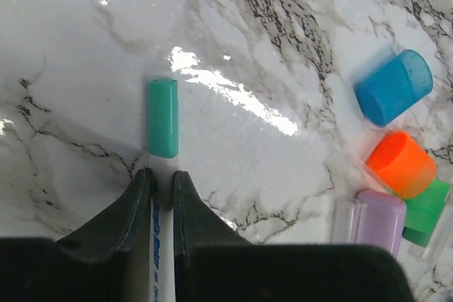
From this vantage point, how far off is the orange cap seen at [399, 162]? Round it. 0.18 m.
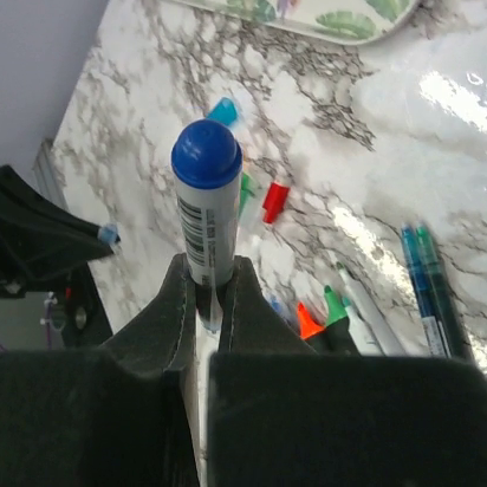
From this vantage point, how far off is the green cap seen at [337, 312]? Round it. 0.32 m.
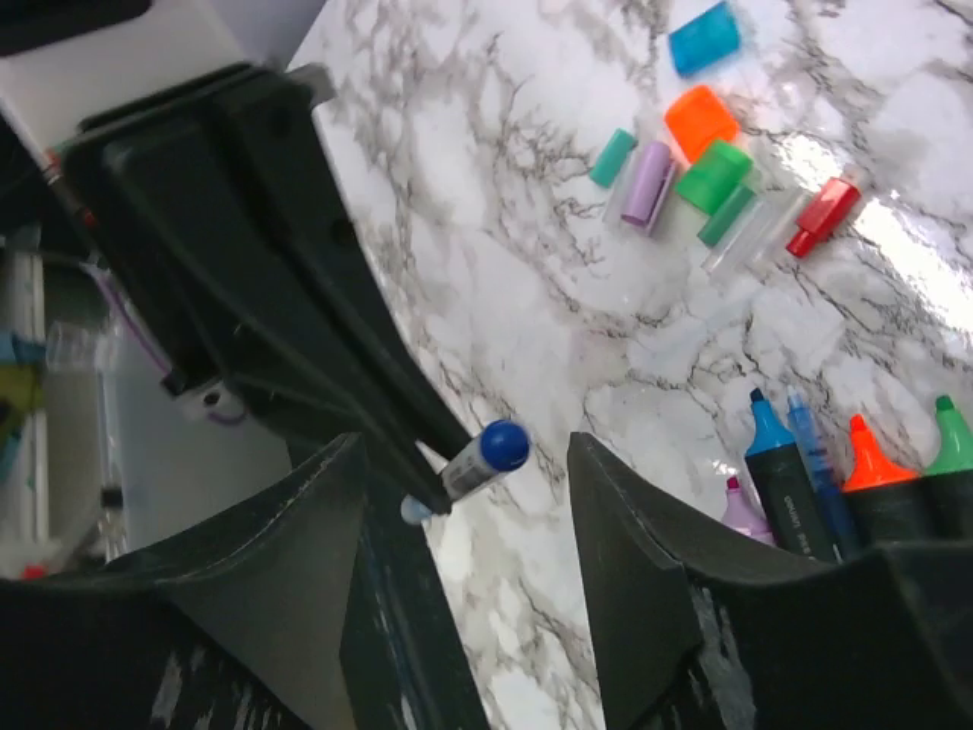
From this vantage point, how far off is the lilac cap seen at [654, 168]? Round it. 0.29 m.
